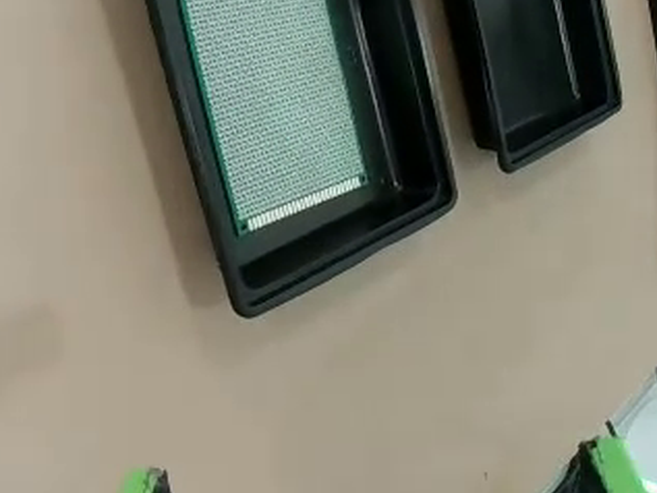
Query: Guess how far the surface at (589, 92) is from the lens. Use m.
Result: Around 0.469 metres.
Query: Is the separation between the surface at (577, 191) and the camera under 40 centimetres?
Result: No.
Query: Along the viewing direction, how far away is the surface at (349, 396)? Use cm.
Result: Around 37.7 centimetres.
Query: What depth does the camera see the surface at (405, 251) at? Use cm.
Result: Around 39.4 centimetres.
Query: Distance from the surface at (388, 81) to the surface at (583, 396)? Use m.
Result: Around 0.294 metres.
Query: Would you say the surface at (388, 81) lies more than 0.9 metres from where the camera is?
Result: No.
